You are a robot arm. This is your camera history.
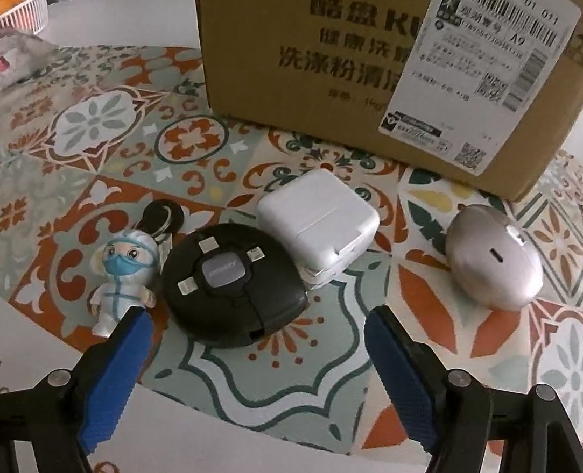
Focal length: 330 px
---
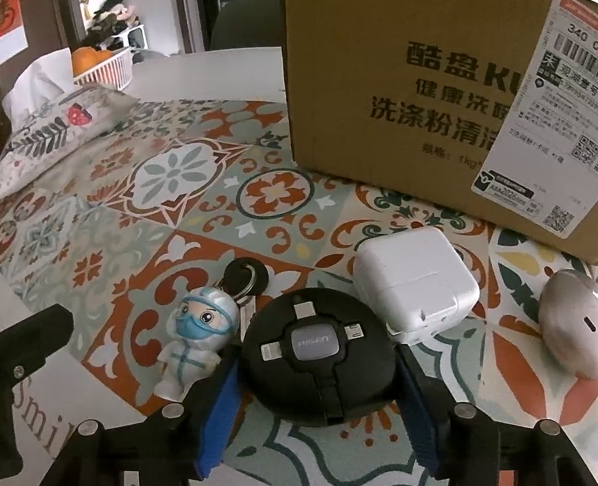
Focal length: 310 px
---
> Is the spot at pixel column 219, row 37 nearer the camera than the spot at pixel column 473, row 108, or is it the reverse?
spot at pixel column 473, row 108
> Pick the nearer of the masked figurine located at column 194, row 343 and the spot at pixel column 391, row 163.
masked figurine located at column 194, row 343
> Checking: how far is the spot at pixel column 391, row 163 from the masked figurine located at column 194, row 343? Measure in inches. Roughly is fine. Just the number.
5
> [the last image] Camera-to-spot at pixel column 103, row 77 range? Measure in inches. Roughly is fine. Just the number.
16
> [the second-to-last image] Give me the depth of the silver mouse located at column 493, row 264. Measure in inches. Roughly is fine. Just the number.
5
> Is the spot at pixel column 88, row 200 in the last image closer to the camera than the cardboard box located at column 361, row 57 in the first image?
no
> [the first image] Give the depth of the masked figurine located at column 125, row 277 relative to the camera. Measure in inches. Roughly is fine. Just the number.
5
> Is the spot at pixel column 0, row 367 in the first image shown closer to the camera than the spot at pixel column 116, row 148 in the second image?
yes
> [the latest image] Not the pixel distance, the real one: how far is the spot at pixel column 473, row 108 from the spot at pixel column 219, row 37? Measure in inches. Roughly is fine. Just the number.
28
